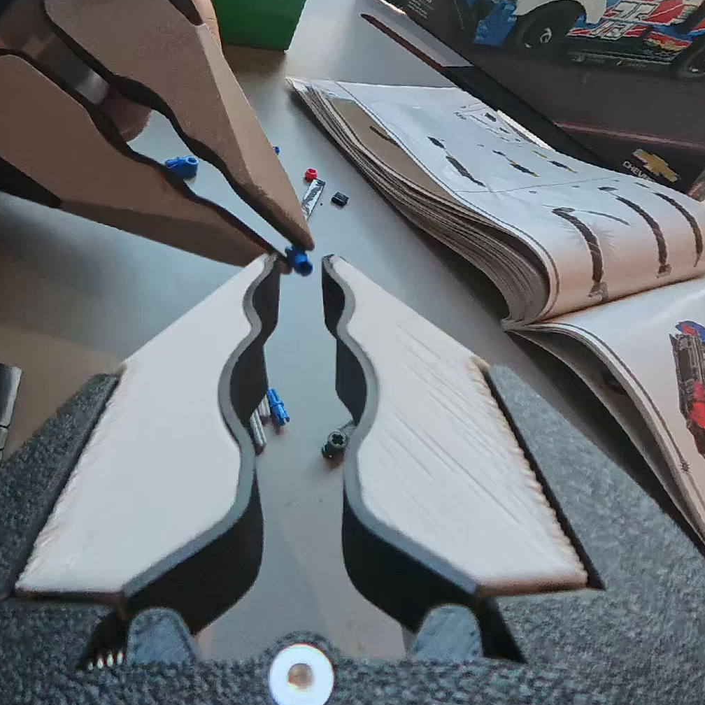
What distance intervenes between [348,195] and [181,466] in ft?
0.94

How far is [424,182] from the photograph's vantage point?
328 mm

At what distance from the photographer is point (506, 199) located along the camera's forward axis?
32.8 cm

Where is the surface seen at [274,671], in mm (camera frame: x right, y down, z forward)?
(-8, 30, 54)

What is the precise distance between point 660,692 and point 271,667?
3.8 centimetres

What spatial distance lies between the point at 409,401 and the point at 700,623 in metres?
0.04

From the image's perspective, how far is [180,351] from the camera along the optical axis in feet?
0.32

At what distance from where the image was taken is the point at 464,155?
0.38 m

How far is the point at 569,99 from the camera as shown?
0.53 meters

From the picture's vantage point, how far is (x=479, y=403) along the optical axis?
3.61 inches

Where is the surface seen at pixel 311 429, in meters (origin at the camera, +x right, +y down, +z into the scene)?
(-0.017, 0.029, 0.220)

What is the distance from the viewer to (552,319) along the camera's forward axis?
11.36 inches

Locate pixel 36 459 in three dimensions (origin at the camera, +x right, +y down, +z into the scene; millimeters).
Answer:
(-44, 15, 76)

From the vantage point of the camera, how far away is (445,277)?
318mm

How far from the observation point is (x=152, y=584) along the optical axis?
0.208 ft
